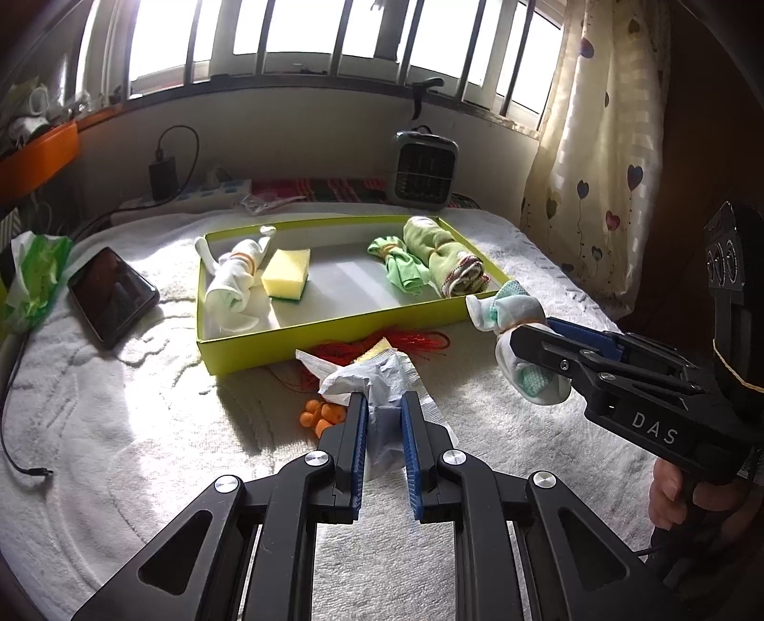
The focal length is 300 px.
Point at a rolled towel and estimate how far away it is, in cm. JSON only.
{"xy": [444, 261], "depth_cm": 26.8}
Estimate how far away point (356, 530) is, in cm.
13.1
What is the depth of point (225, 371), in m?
0.180
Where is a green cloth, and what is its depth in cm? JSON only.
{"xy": [401, 268], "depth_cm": 27.5}
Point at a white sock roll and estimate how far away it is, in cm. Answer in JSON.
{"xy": [234, 282], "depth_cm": 19.7}
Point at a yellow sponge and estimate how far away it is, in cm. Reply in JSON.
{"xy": [287, 275], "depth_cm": 21.8}
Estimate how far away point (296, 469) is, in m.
0.070
